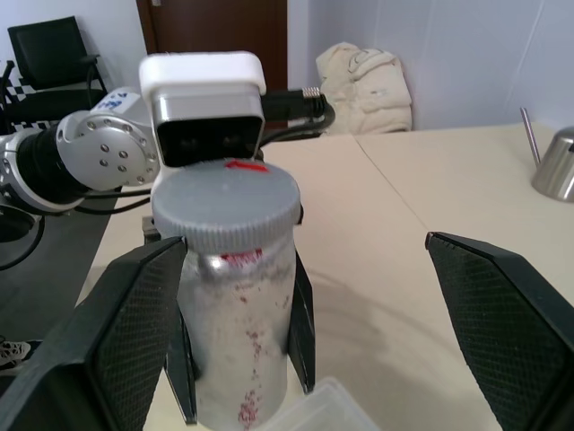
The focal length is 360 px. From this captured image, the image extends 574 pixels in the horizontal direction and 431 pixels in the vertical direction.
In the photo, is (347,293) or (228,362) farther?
(347,293)

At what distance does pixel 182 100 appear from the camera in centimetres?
12.2

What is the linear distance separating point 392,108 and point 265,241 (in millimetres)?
1105

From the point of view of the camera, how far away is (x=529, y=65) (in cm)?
77.6

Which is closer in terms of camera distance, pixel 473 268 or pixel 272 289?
pixel 473 268

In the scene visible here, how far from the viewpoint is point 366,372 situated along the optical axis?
28.3cm

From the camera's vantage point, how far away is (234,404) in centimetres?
13.6

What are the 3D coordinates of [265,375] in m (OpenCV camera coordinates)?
(-0.006, 0.063, 0.135)

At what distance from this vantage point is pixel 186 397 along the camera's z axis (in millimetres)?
133

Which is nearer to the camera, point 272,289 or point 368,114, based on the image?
point 272,289

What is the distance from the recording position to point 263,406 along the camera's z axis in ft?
0.470

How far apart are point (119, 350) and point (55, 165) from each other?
0.730ft

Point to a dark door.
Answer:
(211, 27)

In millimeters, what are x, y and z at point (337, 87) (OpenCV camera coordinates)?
(200, -440, 1249)

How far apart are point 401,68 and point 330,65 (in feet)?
0.891

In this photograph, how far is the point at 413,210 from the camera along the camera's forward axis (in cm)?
48.2

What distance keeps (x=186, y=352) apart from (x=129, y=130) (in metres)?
0.149

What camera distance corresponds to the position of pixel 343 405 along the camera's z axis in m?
0.257
